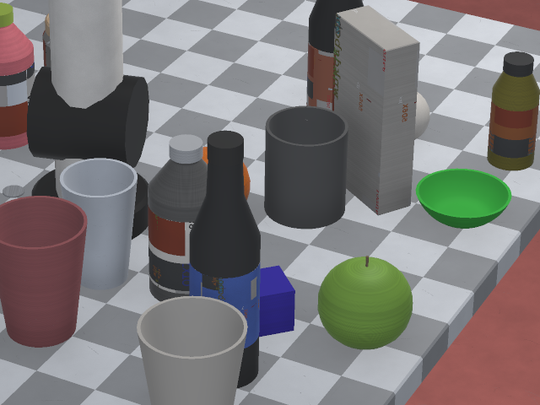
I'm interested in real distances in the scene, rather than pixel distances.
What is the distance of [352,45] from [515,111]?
0.643 ft

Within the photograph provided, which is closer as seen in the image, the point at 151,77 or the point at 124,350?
the point at 124,350

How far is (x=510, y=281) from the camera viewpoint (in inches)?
123.79

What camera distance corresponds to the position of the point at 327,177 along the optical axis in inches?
81.24

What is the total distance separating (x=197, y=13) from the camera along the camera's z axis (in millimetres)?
2482

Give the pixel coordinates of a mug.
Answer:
[305,167]

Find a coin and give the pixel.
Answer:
(13, 191)

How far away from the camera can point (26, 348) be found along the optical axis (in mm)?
1910

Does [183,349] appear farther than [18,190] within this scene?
No

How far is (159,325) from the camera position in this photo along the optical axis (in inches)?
71.01

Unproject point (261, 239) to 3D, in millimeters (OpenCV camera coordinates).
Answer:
(-8, 35, 2070)

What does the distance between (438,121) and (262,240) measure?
0.303 meters

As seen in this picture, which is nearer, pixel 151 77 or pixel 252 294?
pixel 252 294

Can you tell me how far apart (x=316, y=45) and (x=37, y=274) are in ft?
1.461

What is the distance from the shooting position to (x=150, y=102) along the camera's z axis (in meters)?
2.300

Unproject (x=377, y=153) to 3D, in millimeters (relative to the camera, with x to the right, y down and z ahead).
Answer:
(103, -47, 2079)

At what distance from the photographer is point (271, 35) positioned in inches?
95.97

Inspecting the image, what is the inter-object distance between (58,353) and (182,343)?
0.140 meters

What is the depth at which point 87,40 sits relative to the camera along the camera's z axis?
77.07 inches
